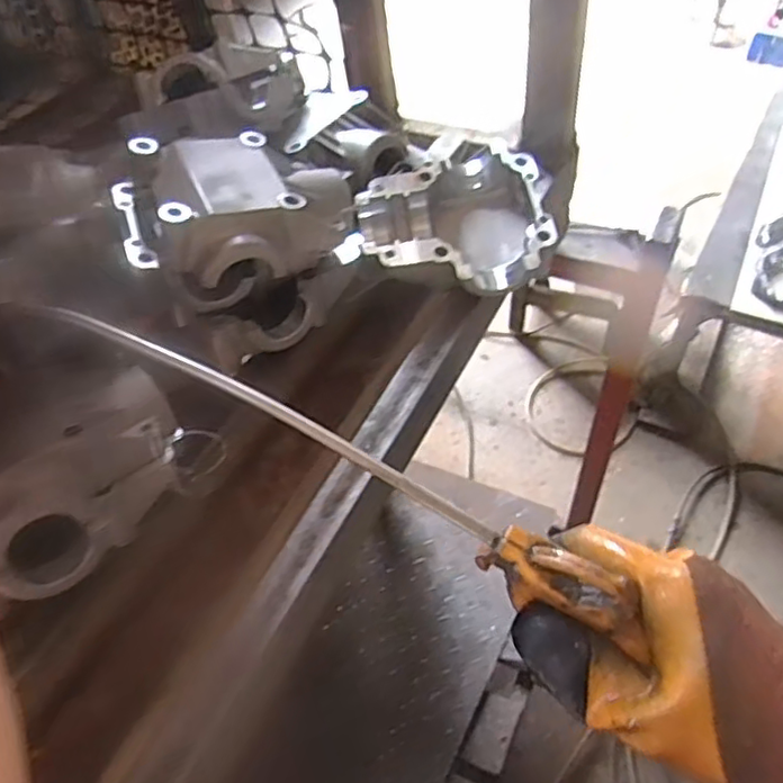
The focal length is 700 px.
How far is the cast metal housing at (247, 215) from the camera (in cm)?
51.0
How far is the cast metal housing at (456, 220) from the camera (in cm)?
57.5
